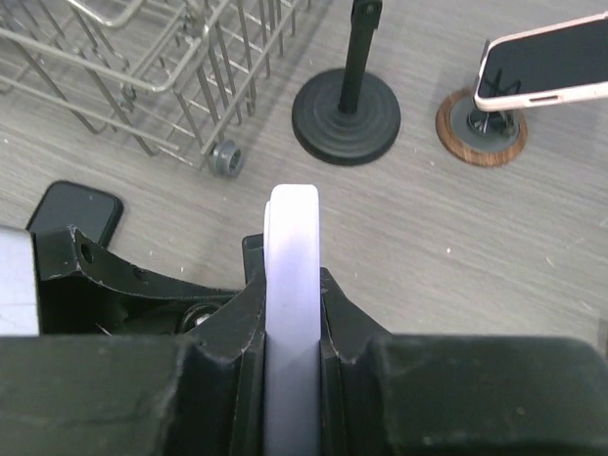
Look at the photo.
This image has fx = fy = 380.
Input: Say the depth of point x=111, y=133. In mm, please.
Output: 395mm.
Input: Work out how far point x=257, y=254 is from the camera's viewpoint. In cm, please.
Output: 15.9cm.
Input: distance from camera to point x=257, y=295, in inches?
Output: 4.2in.
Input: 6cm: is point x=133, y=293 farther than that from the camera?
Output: Yes.
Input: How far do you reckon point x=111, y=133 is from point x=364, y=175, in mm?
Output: 265mm.
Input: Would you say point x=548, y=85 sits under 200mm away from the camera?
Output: No.
